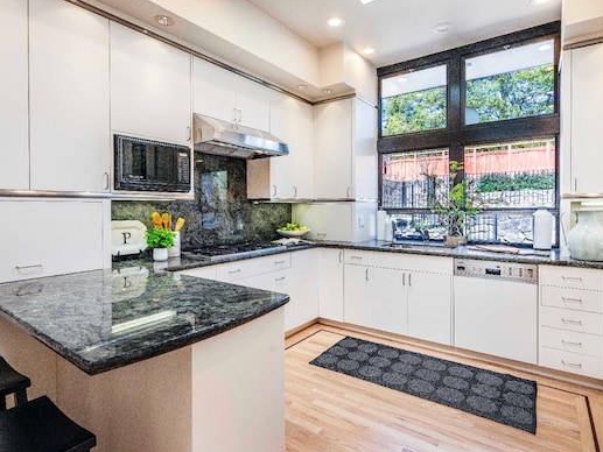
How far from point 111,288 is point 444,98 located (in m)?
3.68

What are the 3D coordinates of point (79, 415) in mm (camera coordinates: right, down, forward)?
(-1077, 921, 1734)

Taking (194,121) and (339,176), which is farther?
(339,176)

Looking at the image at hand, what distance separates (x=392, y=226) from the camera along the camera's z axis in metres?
3.99

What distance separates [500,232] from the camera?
356 centimetres

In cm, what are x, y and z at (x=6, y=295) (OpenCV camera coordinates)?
(-135, 32, 164)

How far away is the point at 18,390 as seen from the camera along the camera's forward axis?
141 cm

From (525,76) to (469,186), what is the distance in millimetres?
1153

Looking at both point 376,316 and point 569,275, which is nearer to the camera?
point 569,275

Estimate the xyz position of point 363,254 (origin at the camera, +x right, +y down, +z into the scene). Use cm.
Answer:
(63, 29, 355)

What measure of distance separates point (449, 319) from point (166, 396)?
8.37ft

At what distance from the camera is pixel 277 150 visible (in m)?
3.31

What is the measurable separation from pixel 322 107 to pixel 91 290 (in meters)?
3.16

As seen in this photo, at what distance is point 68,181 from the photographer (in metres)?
2.10

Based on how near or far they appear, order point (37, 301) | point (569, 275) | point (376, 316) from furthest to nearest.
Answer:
point (376, 316)
point (569, 275)
point (37, 301)

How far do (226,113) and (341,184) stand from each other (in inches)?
57.9

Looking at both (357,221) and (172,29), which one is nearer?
(172,29)

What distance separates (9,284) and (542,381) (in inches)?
138

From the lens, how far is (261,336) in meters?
1.41

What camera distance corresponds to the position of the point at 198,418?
3.83 ft

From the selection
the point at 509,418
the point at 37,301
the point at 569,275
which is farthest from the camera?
the point at 569,275

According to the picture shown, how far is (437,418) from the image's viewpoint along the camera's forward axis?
2134 mm

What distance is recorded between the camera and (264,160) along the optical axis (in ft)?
12.0
